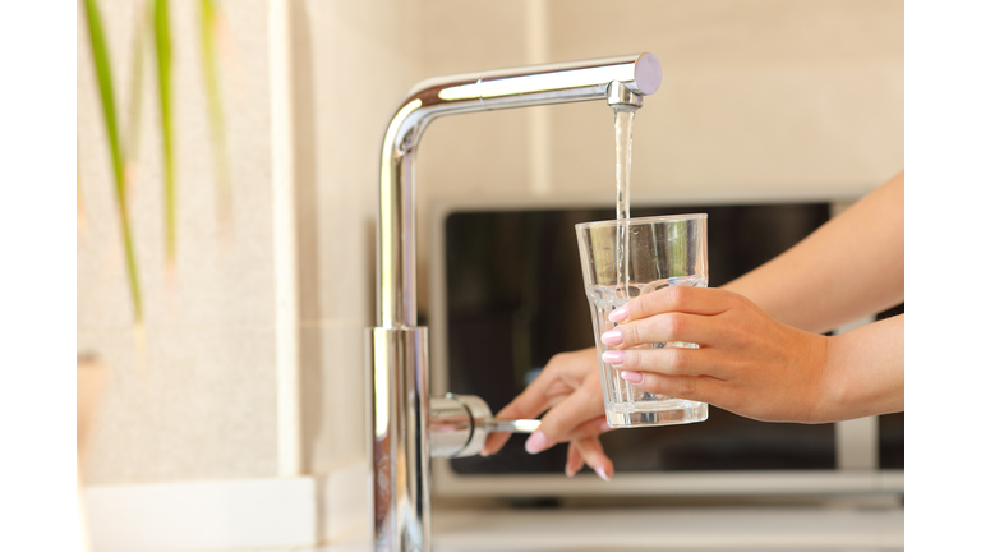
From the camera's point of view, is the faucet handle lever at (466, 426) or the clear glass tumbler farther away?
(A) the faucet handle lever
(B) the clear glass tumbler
A
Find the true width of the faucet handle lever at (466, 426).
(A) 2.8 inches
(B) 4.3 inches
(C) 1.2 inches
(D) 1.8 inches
D
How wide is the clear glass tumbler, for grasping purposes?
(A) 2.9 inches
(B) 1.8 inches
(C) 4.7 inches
A
